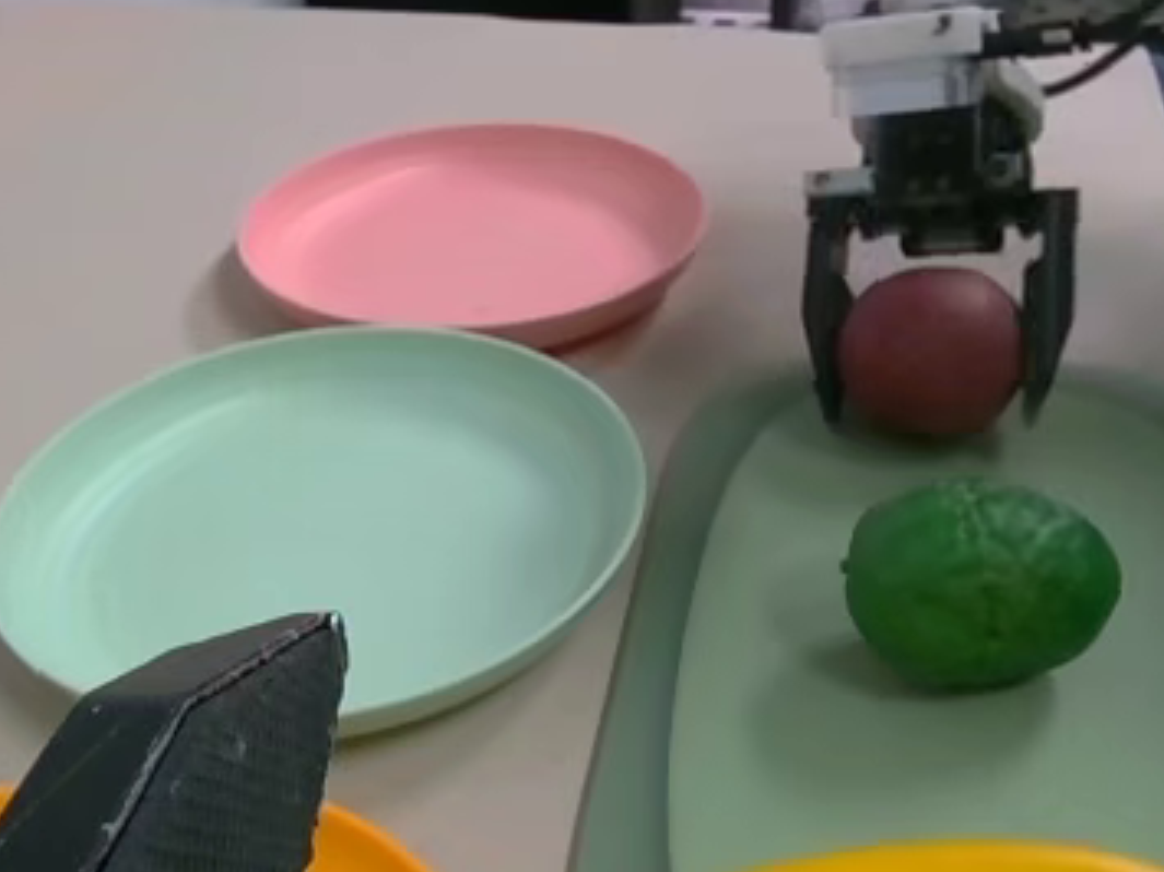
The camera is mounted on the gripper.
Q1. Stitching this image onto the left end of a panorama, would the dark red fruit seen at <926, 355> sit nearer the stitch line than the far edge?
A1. yes

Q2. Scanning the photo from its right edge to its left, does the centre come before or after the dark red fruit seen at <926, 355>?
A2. after

